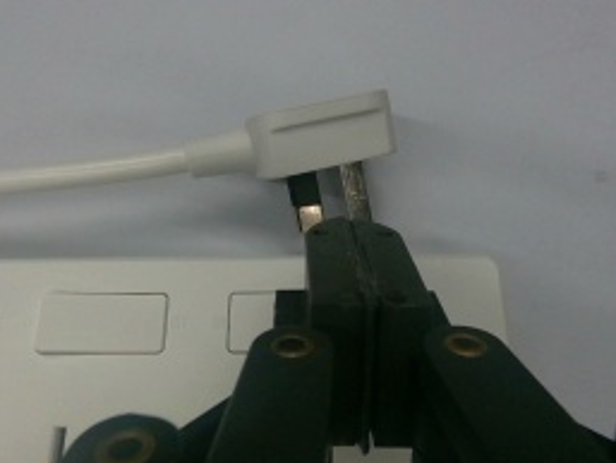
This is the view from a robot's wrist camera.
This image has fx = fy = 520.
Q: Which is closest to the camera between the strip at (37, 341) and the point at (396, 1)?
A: The strip at (37, 341).
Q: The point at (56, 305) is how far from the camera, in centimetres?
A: 12.2 centimetres.
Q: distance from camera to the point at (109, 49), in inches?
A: 7.0 inches.
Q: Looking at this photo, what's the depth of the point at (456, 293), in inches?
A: 4.8 inches.
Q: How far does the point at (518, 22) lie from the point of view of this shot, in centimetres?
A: 17.7 centimetres.
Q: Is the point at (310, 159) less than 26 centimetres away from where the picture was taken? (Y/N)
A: Y.
